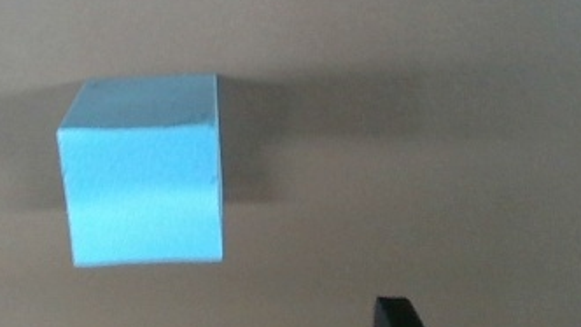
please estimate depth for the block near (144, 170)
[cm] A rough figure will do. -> 25 cm
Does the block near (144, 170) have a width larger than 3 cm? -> Yes
